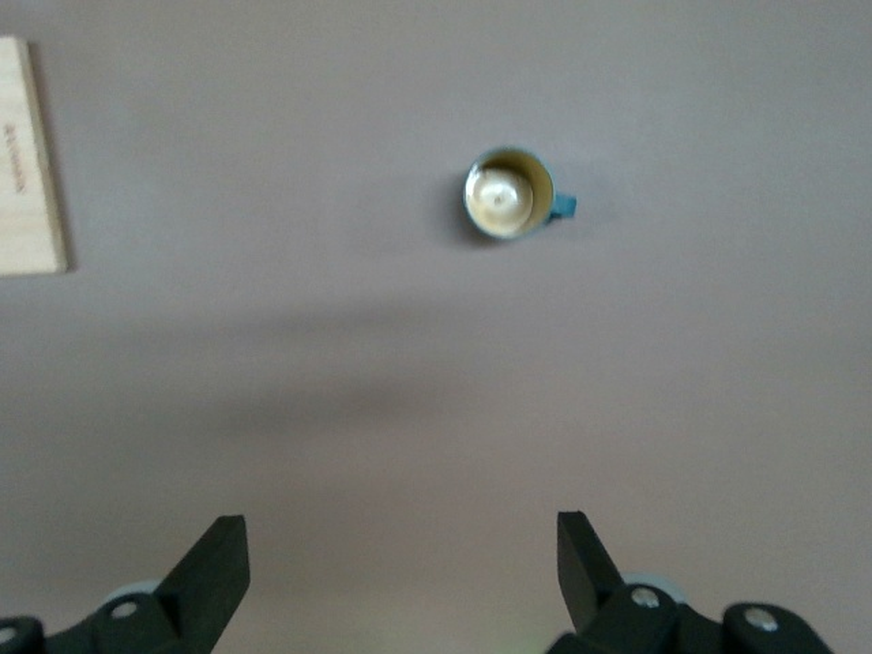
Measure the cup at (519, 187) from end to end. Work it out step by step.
True size ≈ 8.9 cm
Edge pixels: (466, 208), (550, 176)
Size in the image = √((550 − 466)² + (208 − 176)²) = 90 px
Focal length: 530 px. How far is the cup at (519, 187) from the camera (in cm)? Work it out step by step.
Depth = focal length × true size ÷ size in the image = 530 × 8.9 ÷ 90 = 52.4 cm
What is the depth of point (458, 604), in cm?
64.8
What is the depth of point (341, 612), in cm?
65.4
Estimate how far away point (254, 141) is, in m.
0.559
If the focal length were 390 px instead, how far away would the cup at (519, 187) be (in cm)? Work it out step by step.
Depth = focal length × true size ÷ size in the image = 390 × 8.9 ÷ 90 = 38.6 cm
